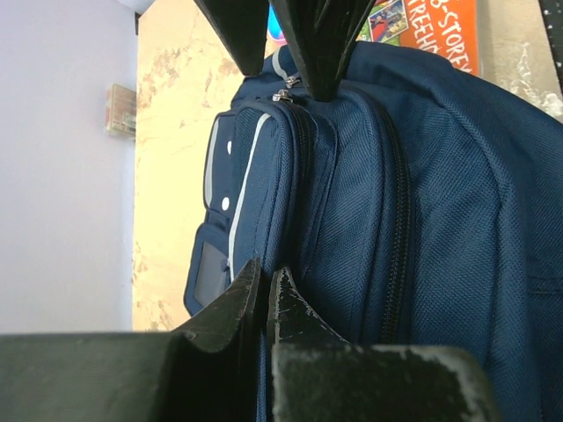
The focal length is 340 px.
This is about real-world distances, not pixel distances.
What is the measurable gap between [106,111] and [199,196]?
352 millimetres

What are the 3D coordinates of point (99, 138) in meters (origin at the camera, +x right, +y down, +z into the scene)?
(-0.397, -0.160, 0.720)

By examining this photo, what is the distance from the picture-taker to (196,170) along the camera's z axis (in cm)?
57.9

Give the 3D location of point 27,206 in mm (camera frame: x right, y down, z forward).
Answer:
(-460, -14, 601)

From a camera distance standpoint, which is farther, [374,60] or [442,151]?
[374,60]

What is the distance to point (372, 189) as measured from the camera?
0.457 ft

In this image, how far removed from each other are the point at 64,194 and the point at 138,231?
151mm

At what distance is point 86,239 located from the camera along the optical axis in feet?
2.178

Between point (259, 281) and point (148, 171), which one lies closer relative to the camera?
point (259, 281)

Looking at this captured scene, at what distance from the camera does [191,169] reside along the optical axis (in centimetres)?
59.0

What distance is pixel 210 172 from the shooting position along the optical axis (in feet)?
1.398

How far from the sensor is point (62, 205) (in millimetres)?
643

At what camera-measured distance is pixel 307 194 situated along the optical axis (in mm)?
148

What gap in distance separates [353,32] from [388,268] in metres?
0.109

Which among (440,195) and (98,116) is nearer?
(440,195)

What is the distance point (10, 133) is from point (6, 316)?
12.48 inches

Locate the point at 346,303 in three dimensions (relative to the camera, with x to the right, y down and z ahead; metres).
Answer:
(0.023, 0.035, 0.134)

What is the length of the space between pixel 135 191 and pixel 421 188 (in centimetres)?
67.9

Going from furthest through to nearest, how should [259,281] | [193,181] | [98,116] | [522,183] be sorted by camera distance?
[98,116]
[193,181]
[522,183]
[259,281]

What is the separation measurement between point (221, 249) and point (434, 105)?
0.997 ft

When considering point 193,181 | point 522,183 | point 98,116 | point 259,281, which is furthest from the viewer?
point 98,116

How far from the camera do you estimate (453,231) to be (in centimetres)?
13.8

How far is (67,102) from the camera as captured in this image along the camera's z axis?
684mm
